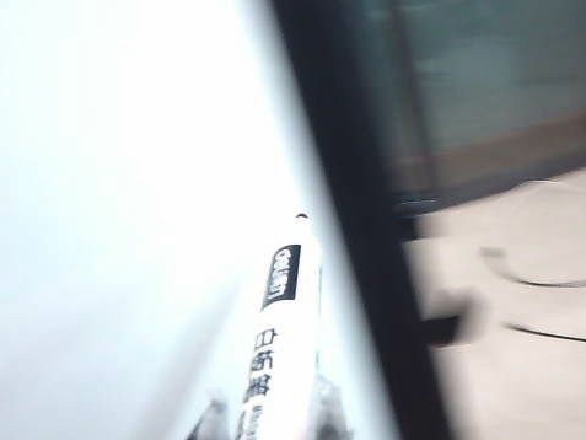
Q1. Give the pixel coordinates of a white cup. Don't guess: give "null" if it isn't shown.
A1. null

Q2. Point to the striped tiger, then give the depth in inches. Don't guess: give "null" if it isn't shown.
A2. null

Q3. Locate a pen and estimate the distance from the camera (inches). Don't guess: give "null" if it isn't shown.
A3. x=267, y=374, 4.6 in

